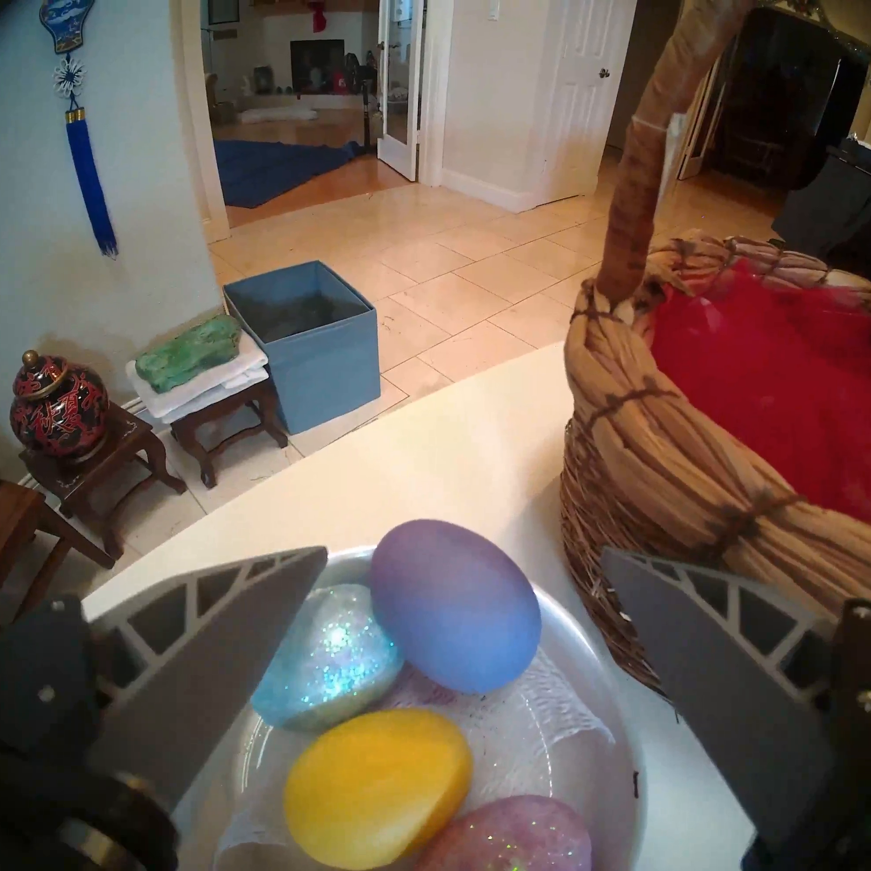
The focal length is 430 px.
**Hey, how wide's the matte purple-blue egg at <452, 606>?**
~2.0 inches

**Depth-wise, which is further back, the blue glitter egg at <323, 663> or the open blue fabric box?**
the open blue fabric box

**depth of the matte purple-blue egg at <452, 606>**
~4.1 inches

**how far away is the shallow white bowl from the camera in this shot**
~4.3 inches

